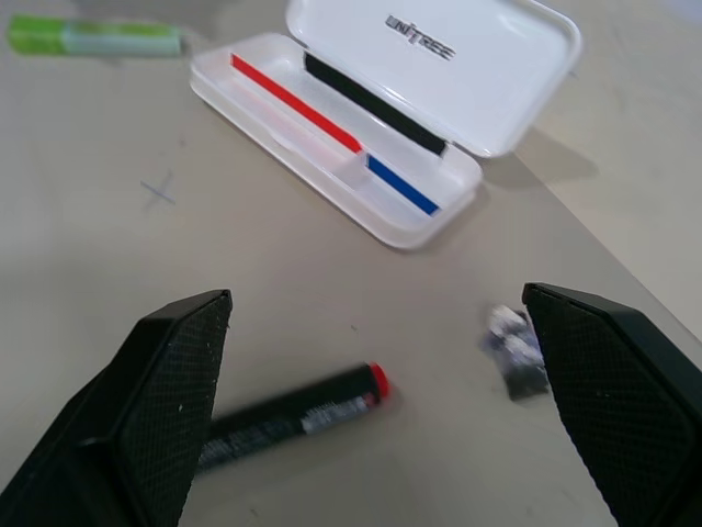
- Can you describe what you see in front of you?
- I see a pale tabletop with an open white case holding red, black and blue strips. A black marker with a red end lies between my two dark gripper fingers, and a green marker is at the upper left. A small crumpled dark and white item is partly hidden by my right finger.
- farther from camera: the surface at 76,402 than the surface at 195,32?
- Nope
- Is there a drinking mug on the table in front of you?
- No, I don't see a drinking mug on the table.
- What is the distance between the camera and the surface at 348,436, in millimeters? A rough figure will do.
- Roughly 177 mm
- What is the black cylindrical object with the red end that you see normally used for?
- Writing or drawing
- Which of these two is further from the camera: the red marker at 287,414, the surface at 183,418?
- The red marker at 287,414
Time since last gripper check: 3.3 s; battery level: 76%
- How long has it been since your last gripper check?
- It has been 3.3 s since my last gripper check.
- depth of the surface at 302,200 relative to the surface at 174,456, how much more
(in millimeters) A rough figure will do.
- Roughly 180 mm
